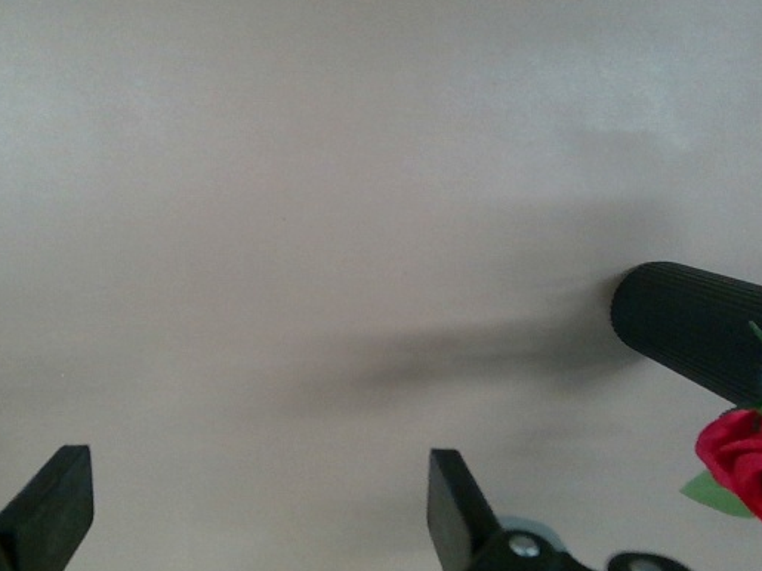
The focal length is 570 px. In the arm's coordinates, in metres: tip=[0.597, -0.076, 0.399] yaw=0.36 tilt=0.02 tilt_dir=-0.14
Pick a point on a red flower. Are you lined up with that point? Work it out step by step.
Red flower: pixel (736, 446)
Going straight down, the gripper lands at: (282, 262)
Error right in the image: about 0.198 m
Error up in the image: about -0.036 m
Image right, in the arm's axes = (cos(yaw), sin(yaw)) = (cos(0.36), sin(0.36)) = (0.936, 0.352)
Image up, in the arm's axes = (-sin(yaw), cos(yaw)) = (-0.352, 0.936)
Move = error right * image right + error up * image up = 0.198 * (0.936, 0.352) + (-0.036) * (-0.352, 0.936) = (0.198, 0.036) m
New position = tip + move = (0.597, -0.076) + (0.198, 0.036) = (0.795, -0.040) m
Length of the move = sqrt(0.198^2 + 0.036^2) = 0.201 m
Lined up (within 0.02 m)? 0.201 >= 0.02, so no
